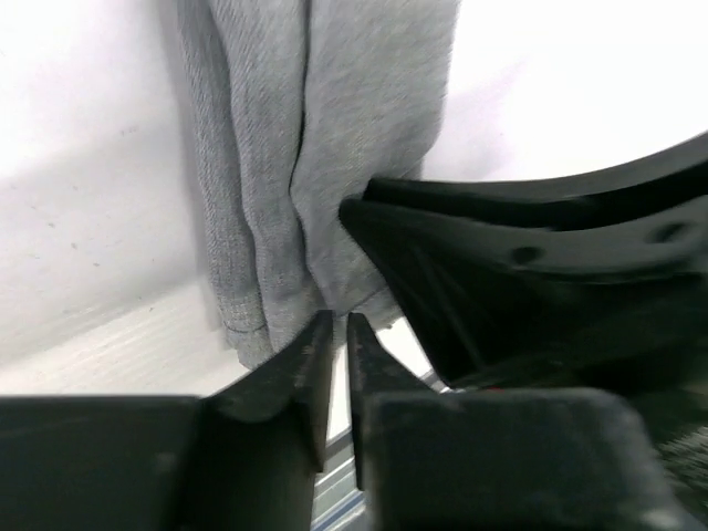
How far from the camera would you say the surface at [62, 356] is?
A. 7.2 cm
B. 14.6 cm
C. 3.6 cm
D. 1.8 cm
B.

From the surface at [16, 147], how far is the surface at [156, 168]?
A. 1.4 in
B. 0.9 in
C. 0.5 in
A.

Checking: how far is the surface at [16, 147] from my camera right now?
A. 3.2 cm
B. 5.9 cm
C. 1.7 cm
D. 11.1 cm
D.

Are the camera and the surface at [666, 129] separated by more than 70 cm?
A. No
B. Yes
A.

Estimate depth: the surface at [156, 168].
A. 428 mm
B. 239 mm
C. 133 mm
C.

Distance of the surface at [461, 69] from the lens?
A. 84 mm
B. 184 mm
B.

